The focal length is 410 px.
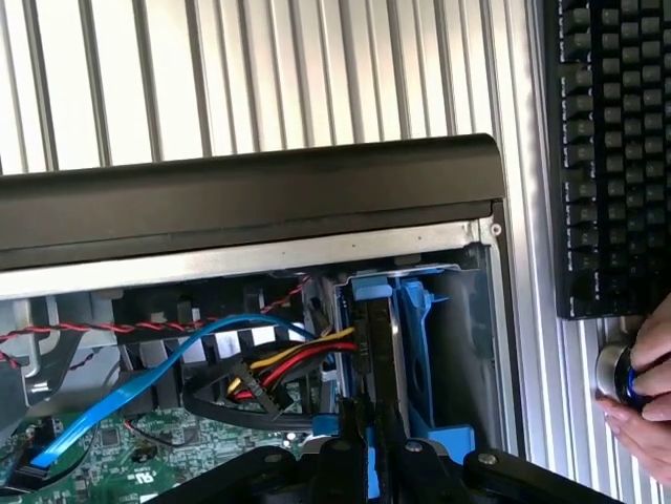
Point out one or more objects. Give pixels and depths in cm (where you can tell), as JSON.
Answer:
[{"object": "flat blue ribbon cable", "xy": [129, 390]}, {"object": "black keyboard", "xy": [608, 147], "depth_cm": 32.5}]

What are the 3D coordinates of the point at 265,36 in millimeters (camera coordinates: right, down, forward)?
(-55, -176, 328)

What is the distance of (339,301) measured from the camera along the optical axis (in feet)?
0.60

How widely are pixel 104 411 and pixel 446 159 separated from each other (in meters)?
0.19

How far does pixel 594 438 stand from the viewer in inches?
14.58

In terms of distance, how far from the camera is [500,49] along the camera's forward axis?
0.35 metres

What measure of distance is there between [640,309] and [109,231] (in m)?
0.39

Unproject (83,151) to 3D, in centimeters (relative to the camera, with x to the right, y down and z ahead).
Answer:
(-19.5, -8.2, 31.7)

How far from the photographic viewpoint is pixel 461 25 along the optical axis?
0.34 meters

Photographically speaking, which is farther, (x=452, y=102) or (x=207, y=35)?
(x=452, y=102)

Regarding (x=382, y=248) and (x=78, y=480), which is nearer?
(x=382, y=248)

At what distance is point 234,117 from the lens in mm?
328

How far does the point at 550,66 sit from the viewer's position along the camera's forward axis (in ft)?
1.11

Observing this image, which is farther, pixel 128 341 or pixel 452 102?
pixel 452 102

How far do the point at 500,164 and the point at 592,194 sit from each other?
0.20 metres

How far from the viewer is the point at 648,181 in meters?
0.33

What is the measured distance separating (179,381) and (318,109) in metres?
0.23

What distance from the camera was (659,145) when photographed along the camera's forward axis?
331 mm
